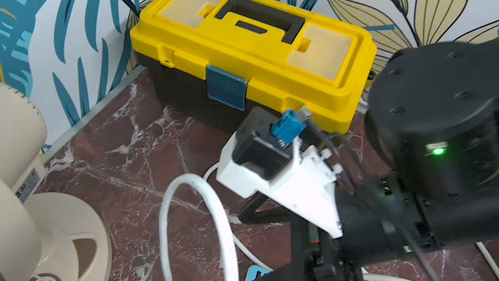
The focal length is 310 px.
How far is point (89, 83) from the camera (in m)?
0.610
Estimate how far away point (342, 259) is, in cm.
21.3
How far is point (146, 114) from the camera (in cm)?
60.2
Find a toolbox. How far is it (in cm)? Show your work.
Position in the image: (235, 50)
Edge pixels: (132, 28), (359, 100)
Size in the image = √((359 - 132)² + (100 - 28)²) = 238 px
Physical size ≈ 35.5 cm
Depth = focal length × physical size / size in the image = 310 × 35.5 / 238 = 46.2 cm
